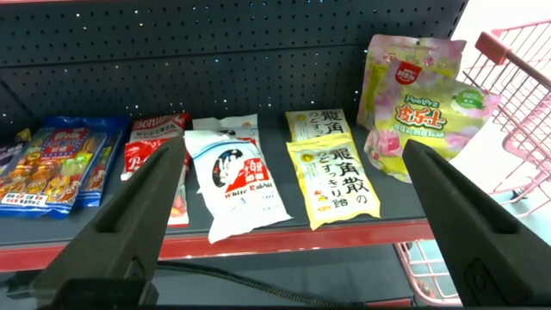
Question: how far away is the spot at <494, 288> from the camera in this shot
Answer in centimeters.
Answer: 7.5 centimeters

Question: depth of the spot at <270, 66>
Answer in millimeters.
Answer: 545 millimeters

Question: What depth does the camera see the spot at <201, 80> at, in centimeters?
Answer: 55.5 centimeters

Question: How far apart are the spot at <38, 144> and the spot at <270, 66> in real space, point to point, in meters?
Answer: 0.463 meters

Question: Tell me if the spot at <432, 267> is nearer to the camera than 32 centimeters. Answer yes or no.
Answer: no

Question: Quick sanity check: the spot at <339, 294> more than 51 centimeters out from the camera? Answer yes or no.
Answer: yes

